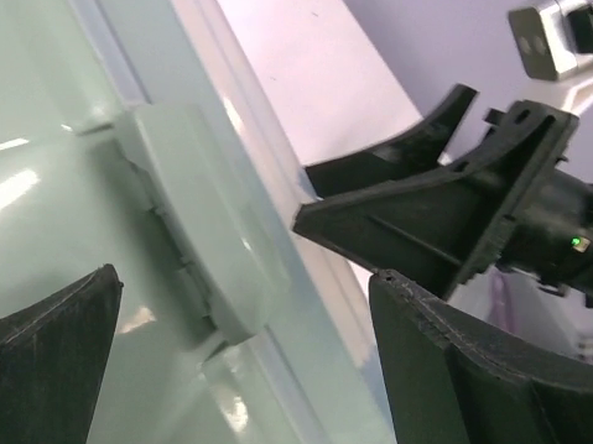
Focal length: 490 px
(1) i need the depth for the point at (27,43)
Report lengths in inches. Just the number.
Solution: 6.4
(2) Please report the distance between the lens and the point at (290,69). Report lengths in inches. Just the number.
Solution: 20.4
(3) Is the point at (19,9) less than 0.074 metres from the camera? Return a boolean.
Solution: false
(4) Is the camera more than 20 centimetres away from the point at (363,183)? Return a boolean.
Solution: true
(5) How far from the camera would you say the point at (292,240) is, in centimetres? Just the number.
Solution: 24.7
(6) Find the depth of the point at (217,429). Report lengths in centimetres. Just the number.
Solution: 18.6
